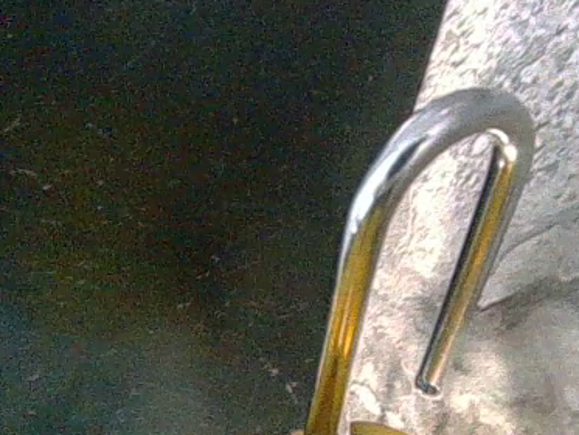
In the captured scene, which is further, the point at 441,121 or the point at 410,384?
the point at 410,384

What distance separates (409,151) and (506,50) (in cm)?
3.2

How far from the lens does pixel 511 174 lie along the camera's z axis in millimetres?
79

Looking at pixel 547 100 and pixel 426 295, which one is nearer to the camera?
pixel 547 100

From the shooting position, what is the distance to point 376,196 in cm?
7.0

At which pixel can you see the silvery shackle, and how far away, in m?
(415, 140), 0.069 m

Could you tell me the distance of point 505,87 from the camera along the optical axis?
0.290 feet

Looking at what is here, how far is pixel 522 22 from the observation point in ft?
0.282

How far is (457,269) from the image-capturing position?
9.0 cm

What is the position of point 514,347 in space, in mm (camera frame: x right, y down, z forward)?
(32, 18, 85)

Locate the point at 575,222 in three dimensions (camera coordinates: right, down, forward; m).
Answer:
(0.037, 0.001, 0.077)

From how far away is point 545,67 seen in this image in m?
0.082

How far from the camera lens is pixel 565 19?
8.0 centimetres

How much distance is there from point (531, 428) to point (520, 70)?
5.0 centimetres

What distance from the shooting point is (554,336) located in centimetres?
7.9

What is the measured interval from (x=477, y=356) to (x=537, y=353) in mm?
11

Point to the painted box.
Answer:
[109,171]

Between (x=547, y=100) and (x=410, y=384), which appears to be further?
(x=410, y=384)

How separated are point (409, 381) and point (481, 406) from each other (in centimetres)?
1.7
